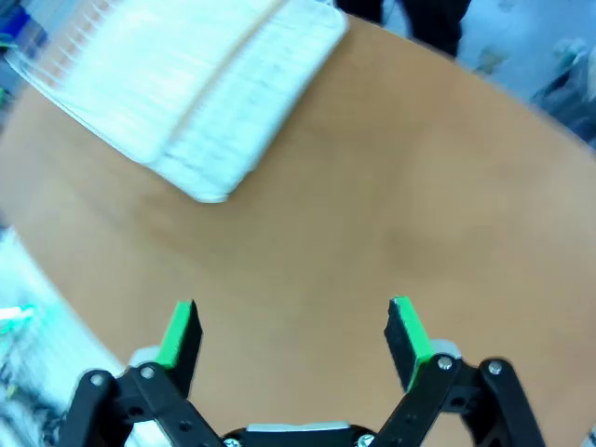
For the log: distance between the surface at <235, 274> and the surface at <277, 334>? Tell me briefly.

Measured point to point, the surface at <235, 274> and the surface at <277, 334> are 9cm apart.

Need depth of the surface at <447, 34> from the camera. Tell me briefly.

The camera sees the surface at <447, 34> at a depth of 70cm.

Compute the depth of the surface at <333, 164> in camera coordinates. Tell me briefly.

The camera sees the surface at <333, 164> at a depth of 39cm.

